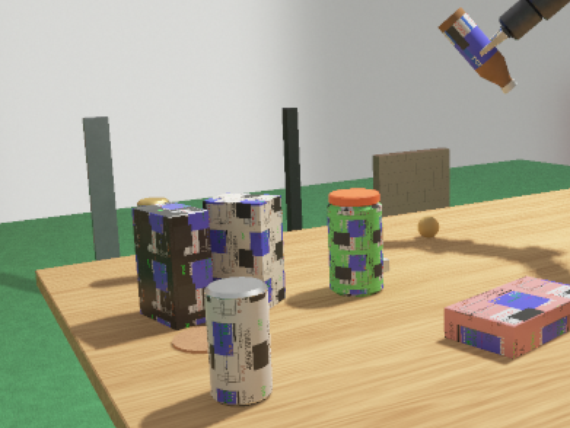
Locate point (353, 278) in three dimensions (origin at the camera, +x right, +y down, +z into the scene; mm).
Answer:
(102, 96, 1088)

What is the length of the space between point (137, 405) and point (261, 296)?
178 mm

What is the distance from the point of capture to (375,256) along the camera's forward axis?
109.0cm

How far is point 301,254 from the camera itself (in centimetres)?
136.5

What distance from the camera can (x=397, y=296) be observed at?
109.4cm

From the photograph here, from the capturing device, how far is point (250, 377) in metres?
0.76

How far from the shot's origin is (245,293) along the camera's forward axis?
0.74 metres

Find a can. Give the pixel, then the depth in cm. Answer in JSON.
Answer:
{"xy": [238, 341], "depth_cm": 74.6}

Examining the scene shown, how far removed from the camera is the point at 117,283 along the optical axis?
1235mm

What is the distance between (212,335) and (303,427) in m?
0.13

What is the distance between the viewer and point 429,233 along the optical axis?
4.667 ft

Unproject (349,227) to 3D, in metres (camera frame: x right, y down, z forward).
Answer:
(0.094, 0.020, 1.073)

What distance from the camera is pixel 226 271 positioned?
1.06m

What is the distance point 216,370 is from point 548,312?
1.347 ft

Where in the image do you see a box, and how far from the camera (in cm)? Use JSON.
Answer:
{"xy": [172, 262], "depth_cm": 97.6}

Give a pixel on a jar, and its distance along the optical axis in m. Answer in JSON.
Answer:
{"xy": [354, 242], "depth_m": 1.076}

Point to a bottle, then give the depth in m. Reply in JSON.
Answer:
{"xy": [473, 48], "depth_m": 1.346}
